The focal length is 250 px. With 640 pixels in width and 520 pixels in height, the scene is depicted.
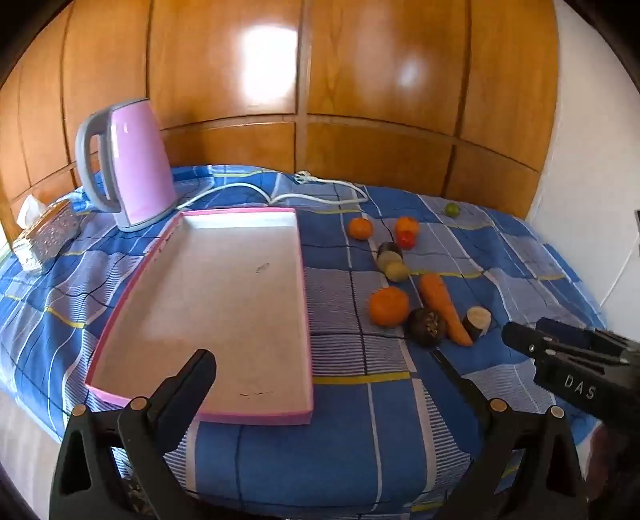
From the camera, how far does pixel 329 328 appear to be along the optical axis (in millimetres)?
230

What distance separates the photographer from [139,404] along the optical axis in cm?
5.8

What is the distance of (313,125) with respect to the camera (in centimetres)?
47.2

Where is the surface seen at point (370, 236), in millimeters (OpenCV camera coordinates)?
(81, -65, 367)

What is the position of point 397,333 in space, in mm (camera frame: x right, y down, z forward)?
(79, 53, 230)

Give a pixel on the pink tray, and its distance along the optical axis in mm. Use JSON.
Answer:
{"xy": [224, 280], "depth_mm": 270}

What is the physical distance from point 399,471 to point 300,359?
12.3 centimetres

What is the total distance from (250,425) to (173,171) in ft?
1.943

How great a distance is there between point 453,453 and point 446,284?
22.0 centimetres

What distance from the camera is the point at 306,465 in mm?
133

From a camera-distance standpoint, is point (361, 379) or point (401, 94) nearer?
point (361, 379)

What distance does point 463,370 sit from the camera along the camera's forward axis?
194mm

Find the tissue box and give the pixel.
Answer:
(44, 236)

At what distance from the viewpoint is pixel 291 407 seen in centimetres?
16.6

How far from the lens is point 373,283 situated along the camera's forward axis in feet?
0.950

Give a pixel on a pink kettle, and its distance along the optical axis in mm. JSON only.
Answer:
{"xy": [136, 164], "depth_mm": 299}

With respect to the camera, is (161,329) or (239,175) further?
(239,175)

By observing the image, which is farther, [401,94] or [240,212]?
[401,94]

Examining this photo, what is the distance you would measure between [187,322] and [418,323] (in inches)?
8.87

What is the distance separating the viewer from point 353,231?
359mm
